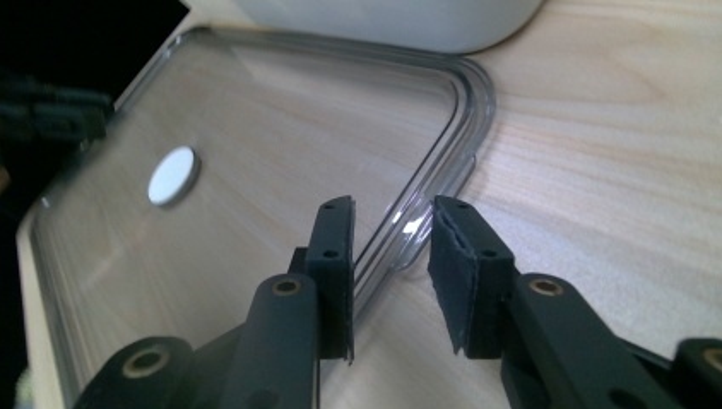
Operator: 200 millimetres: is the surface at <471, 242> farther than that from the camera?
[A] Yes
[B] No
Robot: B
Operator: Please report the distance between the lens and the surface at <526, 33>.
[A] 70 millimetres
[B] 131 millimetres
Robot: B
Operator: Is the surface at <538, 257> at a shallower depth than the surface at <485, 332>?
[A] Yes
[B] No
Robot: B
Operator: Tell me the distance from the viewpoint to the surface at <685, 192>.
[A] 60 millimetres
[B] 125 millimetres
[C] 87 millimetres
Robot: C
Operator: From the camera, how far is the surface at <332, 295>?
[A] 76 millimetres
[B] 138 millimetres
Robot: A
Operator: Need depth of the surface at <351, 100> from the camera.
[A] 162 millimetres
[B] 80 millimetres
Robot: A
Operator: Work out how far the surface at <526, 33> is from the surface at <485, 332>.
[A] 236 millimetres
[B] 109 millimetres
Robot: B
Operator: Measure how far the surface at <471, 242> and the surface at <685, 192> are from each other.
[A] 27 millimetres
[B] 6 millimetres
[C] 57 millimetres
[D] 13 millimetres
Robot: C
